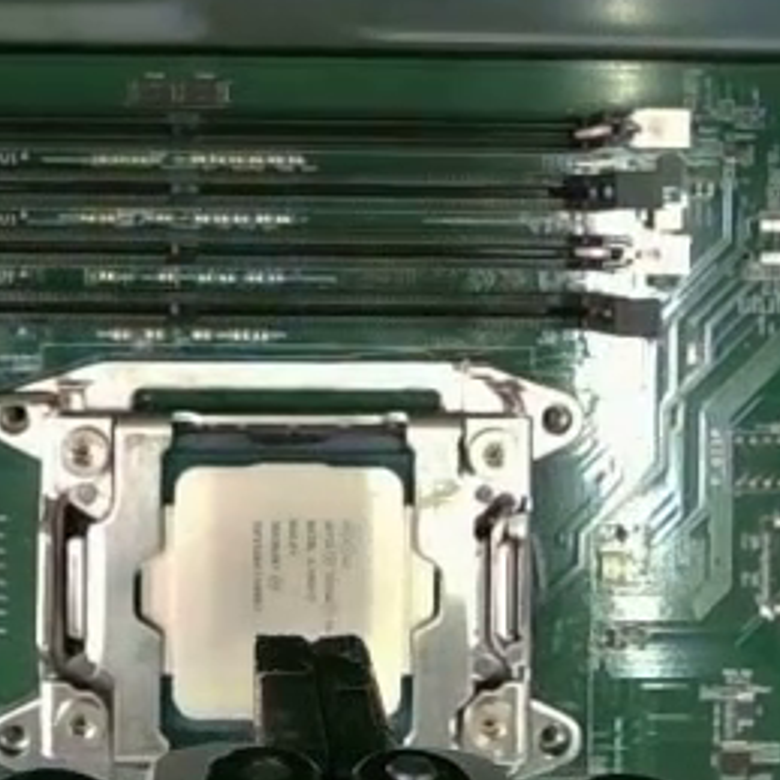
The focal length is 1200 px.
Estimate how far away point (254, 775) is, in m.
0.107
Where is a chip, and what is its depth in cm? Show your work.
Location: (284, 549)
Edges: (145, 597), (409, 583)
Size in pixels = √((409 - 145)² + (597 - 583)²) = 264 px
True size ≈ 4.4 cm
Distance from the camera = focal length × true size / size in pixels = 1200 × 4.4 / 264 = 20.0 cm
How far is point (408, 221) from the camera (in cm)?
20.6
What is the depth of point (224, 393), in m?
0.205
